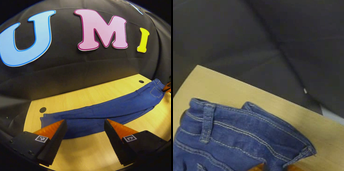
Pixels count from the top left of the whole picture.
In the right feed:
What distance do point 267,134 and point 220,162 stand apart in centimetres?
6.7

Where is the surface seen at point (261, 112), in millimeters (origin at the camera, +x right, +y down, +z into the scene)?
(3, 31, 149)

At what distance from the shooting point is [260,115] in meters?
0.145

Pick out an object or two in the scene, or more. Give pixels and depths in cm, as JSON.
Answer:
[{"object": "waist", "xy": [235, 126], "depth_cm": 15.1}]

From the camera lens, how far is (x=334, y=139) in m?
0.120

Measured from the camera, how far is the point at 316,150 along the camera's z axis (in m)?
0.123

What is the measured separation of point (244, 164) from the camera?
0.131 meters

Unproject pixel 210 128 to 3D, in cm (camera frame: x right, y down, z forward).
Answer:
(-5.5, 5.3, 15.7)

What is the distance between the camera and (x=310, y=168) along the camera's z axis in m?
0.118

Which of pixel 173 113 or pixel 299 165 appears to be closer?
pixel 299 165

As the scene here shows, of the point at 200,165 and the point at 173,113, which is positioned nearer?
the point at 200,165

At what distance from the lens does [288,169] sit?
11.1cm

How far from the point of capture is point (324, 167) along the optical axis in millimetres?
112

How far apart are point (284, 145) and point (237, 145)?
1.97 inches

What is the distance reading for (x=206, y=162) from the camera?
145 mm

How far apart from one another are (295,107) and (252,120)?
47mm
